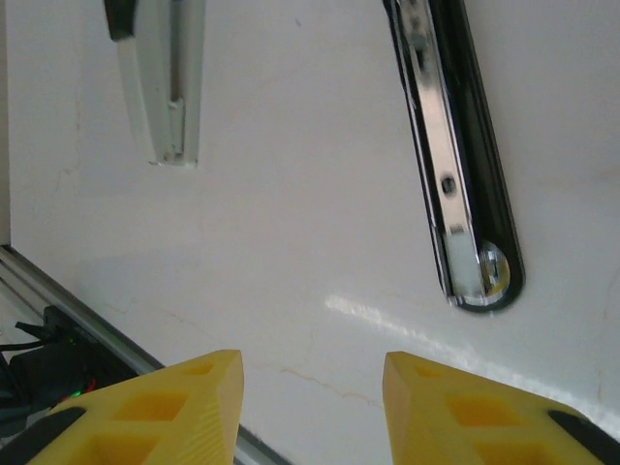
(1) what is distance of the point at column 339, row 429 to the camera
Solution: 23.7 cm
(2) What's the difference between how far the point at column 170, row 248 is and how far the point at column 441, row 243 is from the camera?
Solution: 16.2 cm
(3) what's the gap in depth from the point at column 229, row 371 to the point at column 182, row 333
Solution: 24.5 cm
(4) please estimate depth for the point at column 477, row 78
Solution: 16.8 cm
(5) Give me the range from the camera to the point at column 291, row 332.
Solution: 25.3 cm
